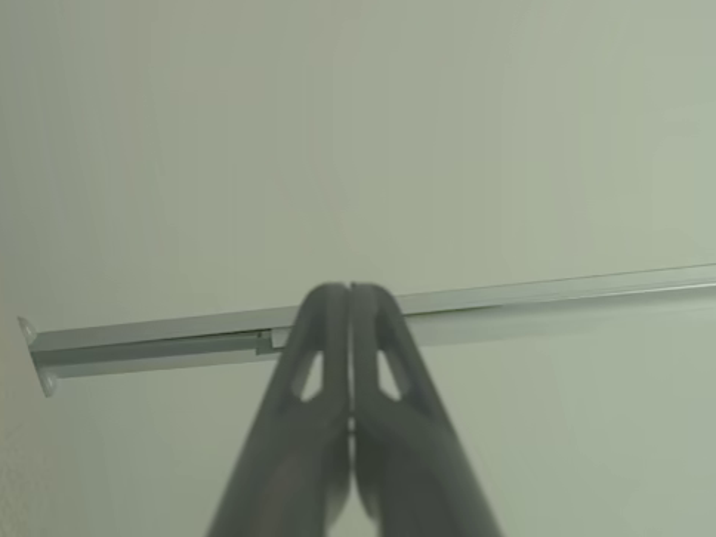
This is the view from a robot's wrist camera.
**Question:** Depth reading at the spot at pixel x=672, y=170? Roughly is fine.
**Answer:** Approx. 69 centimeters

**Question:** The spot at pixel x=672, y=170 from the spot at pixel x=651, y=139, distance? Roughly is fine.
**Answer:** Approx. 4 centimeters

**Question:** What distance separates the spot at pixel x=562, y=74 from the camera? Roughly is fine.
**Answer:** Approx. 63 centimeters

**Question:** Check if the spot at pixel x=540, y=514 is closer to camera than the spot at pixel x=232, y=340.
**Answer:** Nope

